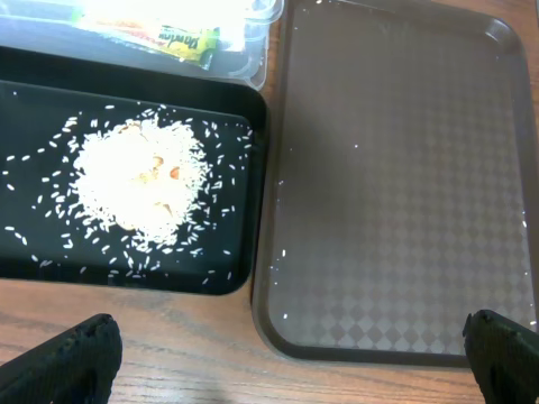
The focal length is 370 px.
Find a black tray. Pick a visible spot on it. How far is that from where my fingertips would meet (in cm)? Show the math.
Where the fingertips would meet: pixel (286, 331), depth ≈ 9.5 cm
Black tray: pixel (7, 93), depth ≈ 32.8 cm
Ahead = object depth − fingertip depth = 32.8 − 9.5 = 23.3 cm
Right of the fingertips ≈ -25.6 cm
Down from the fingertips ≈ -13.3 cm
Distance = √(ahead² + right² + down²) = √(23.3² + (-25.6)² + (-13.3)²) = 37.1 cm
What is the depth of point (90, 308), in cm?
29.7
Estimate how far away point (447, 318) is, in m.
0.34
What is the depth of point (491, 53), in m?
0.44
